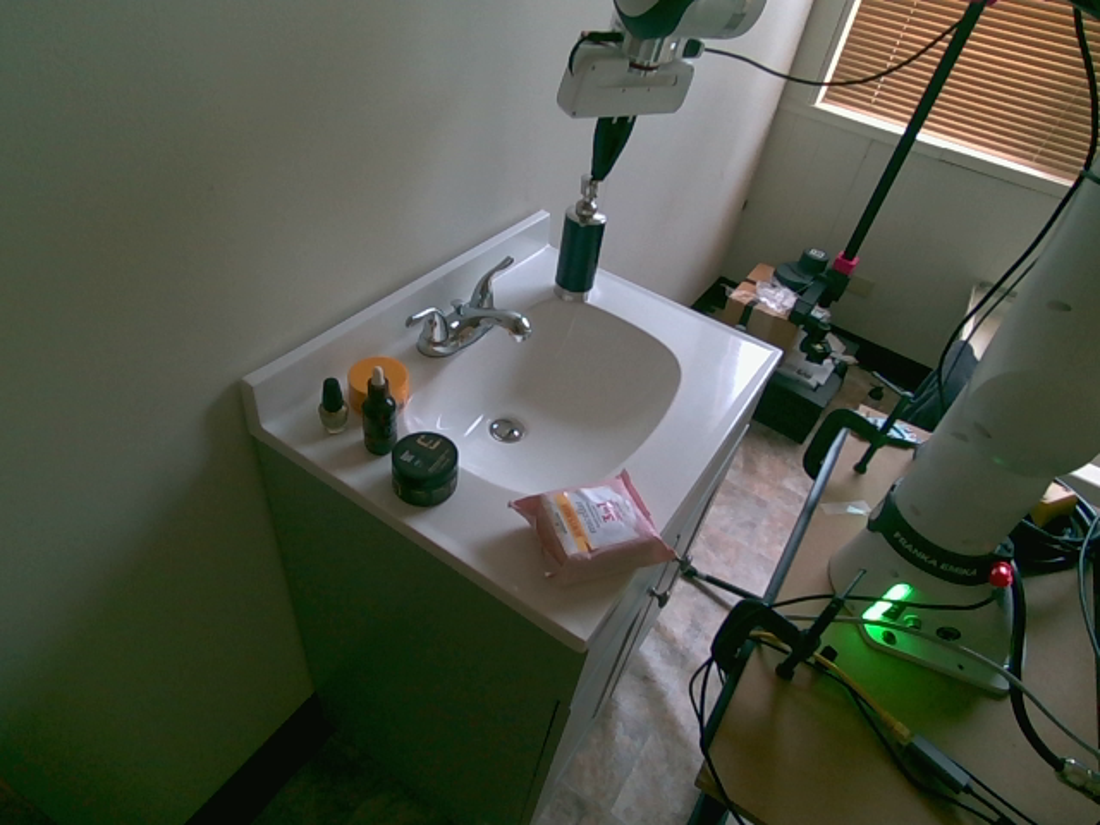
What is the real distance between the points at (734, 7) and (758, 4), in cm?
3.6
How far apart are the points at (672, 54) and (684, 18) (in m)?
0.16
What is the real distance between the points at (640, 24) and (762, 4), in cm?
15.0
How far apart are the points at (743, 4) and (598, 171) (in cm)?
29.0
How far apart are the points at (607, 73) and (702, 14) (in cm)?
16.1
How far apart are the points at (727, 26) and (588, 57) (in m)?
0.16
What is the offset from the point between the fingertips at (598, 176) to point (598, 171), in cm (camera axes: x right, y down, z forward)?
-0.1, -0.1, -1.7
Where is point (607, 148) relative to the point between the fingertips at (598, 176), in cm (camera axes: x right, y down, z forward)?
0.9, -2.2, -4.4
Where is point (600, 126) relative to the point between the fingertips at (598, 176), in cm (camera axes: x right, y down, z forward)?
-0.2, -4.6, -5.9
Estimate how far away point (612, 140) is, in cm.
92.2
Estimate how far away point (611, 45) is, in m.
0.82
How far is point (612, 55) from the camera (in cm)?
81.7
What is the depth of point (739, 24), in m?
0.74
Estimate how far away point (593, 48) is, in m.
0.81
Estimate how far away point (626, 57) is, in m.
0.83
